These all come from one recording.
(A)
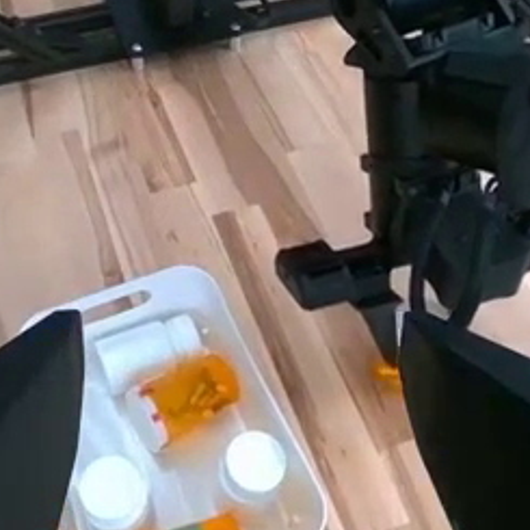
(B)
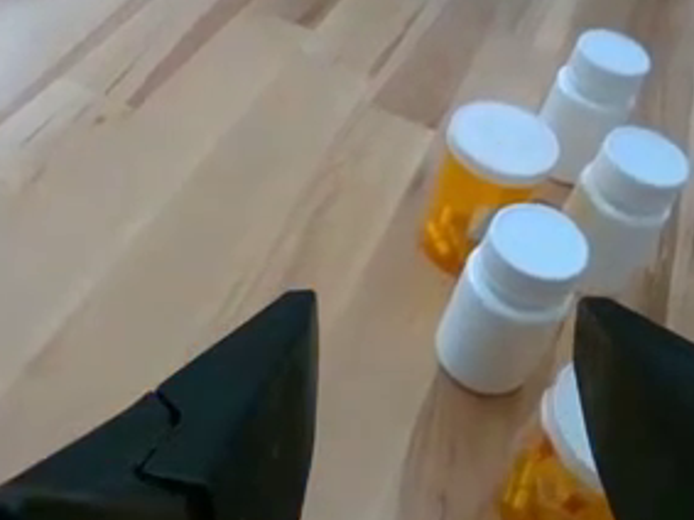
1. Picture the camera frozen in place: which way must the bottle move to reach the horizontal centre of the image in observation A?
Right
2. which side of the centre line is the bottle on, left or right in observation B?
Right
